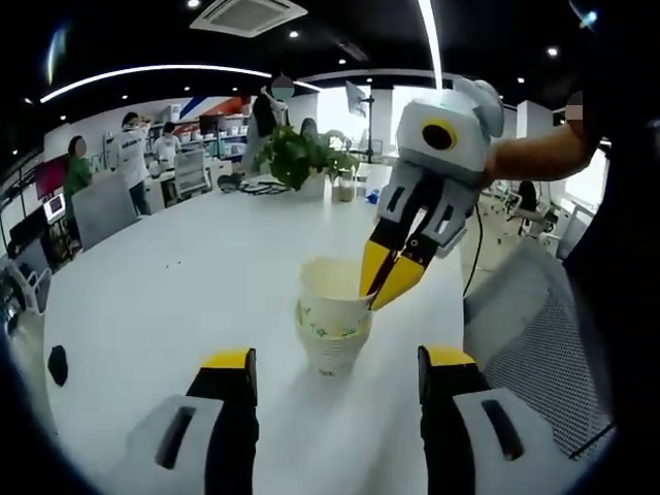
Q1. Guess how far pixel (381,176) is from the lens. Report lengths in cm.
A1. about 137.5 centimeters

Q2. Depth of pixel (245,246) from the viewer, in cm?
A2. about 51.3 centimeters

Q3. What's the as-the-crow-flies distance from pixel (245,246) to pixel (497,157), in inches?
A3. about 21.1 inches

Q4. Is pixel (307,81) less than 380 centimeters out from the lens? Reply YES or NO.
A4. NO

